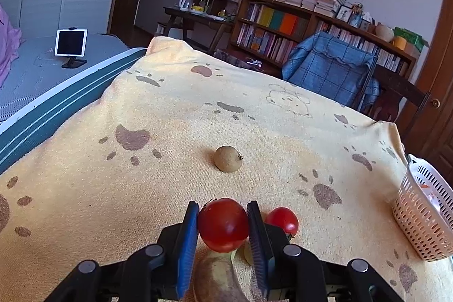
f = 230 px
**So how far away from us is the small brown fruit located at column 227, row 158 in this picture?**
I'd say 22.1 cm.

**So how far away from us is the small red tomato located at column 221, row 223 in this picture?**
I'd say 10.9 cm.

**What gripper opening do I need for the small red tomato located at column 221, row 223?**
Just about 2.7 cm.

**Please work out how wide the small brown fruit located at column 227, row 158 is.**
2.8 cm

